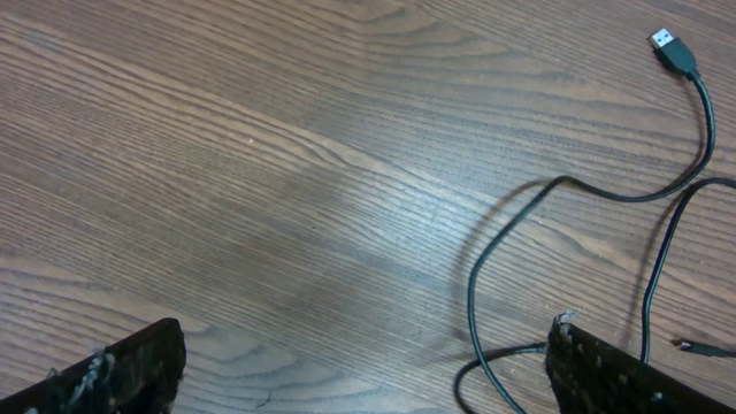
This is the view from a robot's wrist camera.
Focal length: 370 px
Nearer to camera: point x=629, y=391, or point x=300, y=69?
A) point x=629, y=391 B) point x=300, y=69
A
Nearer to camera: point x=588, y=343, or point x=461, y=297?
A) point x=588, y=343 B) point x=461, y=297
A
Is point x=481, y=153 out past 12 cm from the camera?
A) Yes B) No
A
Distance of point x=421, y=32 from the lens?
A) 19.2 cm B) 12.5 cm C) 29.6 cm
C
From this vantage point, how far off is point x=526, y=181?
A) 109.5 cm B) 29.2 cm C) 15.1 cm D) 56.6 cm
B
